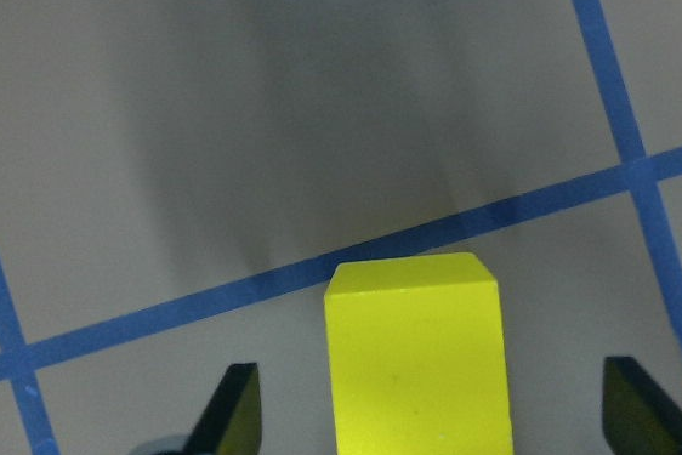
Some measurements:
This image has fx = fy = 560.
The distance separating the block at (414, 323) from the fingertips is 1.5 cm.
